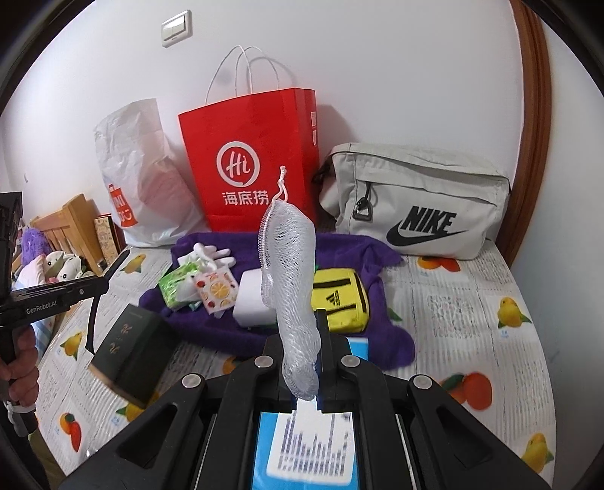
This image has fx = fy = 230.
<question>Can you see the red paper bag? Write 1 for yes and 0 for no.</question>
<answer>1</answer>
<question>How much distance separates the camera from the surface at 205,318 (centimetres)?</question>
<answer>approximately 30.2 cm</answer>
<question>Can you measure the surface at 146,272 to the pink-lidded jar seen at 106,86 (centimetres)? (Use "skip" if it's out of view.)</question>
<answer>skip</answer>
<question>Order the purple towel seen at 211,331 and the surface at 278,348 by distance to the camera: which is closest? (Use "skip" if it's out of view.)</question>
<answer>the surface at 278,348</answer>
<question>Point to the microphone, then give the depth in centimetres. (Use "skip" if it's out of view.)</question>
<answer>skip</answer>
